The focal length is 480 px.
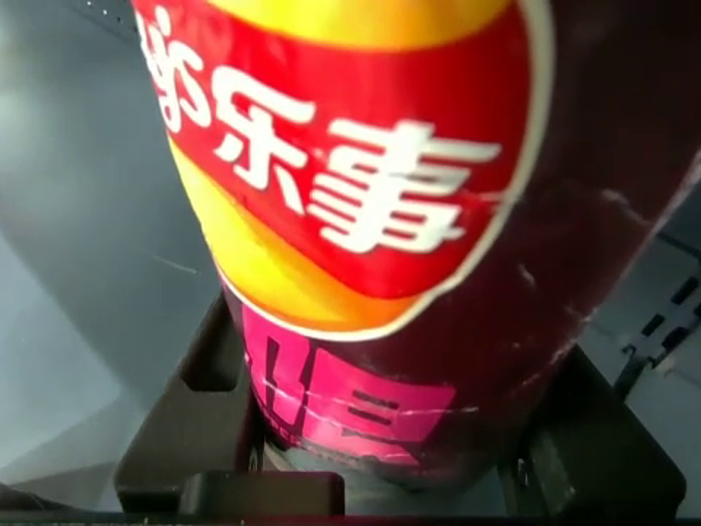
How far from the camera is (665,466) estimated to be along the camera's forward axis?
72 mm

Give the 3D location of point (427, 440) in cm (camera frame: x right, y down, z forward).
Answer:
(1.1, 2.6, 7.0)

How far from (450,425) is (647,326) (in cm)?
14.9

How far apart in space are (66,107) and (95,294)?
18.2 cm

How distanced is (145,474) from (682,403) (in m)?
0.18

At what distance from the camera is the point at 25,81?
1.169ft

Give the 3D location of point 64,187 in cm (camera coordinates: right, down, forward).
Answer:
(-17.2, -4.5, 27.9)

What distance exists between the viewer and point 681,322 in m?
0.17

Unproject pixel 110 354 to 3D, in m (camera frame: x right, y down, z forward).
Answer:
(-0.108, 0.041, 0.209)

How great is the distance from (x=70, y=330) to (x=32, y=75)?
0.853ft

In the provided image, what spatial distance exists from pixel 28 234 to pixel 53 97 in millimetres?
144

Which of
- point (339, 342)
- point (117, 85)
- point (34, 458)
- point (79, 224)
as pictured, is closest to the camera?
point (339, 342)

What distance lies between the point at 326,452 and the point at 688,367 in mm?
158

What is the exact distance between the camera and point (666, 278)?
6.97 inches

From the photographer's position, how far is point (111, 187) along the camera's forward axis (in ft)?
0.91

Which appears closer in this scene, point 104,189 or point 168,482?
point 168,482

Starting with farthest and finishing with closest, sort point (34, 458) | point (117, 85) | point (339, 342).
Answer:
point (117, 85) → point (34, 458) → point (339, 342)

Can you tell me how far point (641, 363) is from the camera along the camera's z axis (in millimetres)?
182

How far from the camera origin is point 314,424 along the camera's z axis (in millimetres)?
71

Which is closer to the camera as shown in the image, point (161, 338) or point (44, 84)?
point (161, 338)

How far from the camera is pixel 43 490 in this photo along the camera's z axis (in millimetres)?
173

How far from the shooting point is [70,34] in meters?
0.40

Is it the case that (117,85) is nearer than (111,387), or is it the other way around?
(111,387)
